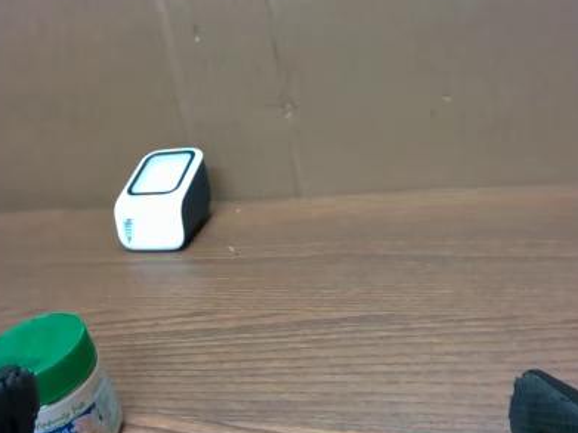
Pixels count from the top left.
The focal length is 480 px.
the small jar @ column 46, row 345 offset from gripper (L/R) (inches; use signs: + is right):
-5.8
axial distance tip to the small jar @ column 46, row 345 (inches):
6.4
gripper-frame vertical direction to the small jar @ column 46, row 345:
down
